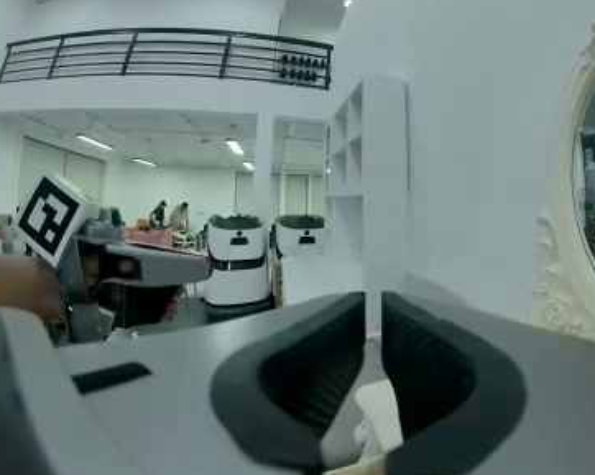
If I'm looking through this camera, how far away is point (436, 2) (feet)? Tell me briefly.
That's 2.2 feet.
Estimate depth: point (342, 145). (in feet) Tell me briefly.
Point (342, 145) sits about 5.1 feet away.
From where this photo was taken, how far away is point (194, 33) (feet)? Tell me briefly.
9.5 feet from the camera.
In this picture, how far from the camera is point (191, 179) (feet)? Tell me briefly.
20.5 feet from the camera.
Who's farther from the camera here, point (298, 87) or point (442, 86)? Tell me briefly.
Point (298, 87) is further.
